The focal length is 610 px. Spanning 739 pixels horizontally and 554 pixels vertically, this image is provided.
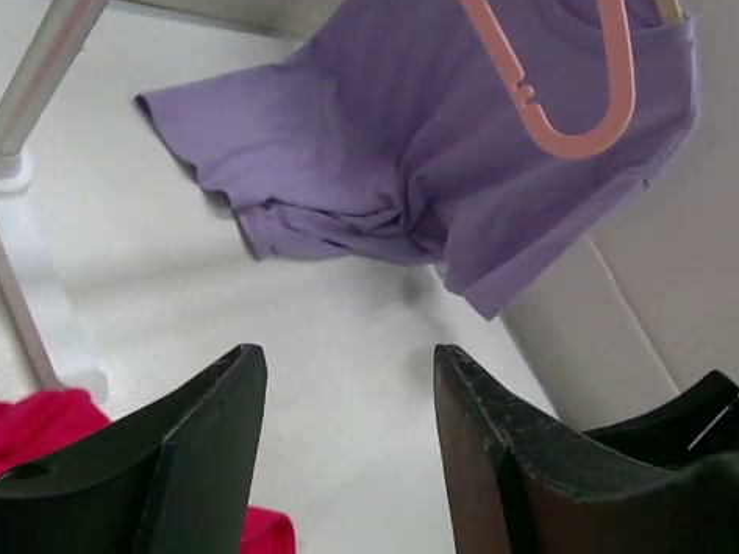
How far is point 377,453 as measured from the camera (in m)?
0.57

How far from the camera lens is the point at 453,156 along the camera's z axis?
2.276ft

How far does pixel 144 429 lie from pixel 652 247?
2.610 ft

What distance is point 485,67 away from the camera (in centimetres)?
65.7

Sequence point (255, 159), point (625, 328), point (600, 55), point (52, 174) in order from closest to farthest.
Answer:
point (52, 174) < point (600, 55) < point (255, 159) < point (625, 328)

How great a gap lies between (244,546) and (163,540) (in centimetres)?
35.8

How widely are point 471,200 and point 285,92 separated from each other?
0.868ft

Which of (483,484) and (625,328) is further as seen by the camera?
(625,328)

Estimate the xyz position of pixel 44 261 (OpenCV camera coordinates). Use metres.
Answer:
(-0.223, -0.011, 0.417)

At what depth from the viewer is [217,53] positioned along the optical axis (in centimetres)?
71.0

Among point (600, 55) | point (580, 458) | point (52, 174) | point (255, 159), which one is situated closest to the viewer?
point (580, 458)

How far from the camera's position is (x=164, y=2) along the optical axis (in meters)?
0.70

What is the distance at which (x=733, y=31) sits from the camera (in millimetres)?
685

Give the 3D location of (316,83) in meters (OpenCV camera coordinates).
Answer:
(-0.067, -0.246, 0.779)

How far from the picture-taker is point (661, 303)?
0.78 m

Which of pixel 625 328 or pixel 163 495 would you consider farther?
pixel 625 328

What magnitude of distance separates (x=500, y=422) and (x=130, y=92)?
58.2cm

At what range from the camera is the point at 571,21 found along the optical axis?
1.910 ft

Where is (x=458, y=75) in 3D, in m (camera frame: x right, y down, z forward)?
(0.099, -0.225, 0.686)

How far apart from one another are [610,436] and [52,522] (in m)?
0.37

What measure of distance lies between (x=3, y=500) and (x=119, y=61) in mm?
629

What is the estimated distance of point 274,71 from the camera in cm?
75.5

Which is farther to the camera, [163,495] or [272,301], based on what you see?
[272,301]
